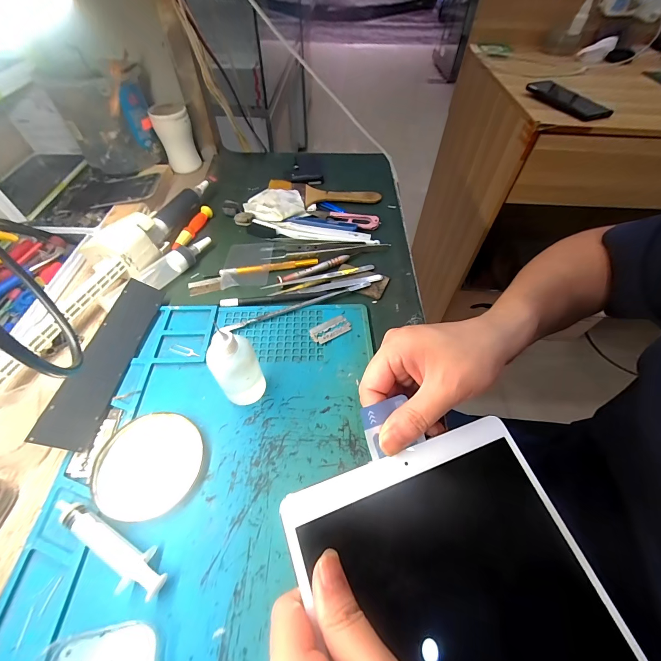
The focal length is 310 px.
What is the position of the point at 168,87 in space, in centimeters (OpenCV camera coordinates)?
(-24.5, -36.8, 46.2)

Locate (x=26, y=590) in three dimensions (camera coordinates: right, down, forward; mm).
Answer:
(-190, 163, 191)

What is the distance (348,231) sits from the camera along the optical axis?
0.402 metres

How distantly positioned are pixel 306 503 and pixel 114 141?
0.531 metres

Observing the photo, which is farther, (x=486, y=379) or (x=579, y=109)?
(x=579, y=109)

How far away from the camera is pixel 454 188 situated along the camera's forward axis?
2.835 ft

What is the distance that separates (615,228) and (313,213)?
0.336 metres

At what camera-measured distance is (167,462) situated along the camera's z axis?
9.22 inches

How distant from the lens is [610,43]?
0.791m

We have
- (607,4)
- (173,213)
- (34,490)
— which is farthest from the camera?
(607,4)

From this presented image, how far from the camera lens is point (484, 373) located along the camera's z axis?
0.674 ft

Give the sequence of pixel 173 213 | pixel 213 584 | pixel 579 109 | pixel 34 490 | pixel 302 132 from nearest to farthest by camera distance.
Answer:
1. pixel 213 584
2. pixel 34 490
3. pixel 173 213
4. pixel 579 109
5. pixel 302 132

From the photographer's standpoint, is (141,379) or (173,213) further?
(173,213)

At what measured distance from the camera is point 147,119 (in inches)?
17.62

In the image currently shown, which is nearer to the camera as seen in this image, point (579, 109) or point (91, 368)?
point (91, 368)

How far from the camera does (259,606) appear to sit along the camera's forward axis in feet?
0.619

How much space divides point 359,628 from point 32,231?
52.4 cm

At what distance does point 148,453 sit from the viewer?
236 millimetres

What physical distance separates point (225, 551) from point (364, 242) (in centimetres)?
33.6

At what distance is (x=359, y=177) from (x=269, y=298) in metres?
0.271

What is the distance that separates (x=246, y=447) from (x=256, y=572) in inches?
3.16

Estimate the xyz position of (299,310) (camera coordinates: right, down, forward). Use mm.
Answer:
(-34, -22, 328)

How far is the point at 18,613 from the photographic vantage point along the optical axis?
18.5 cm
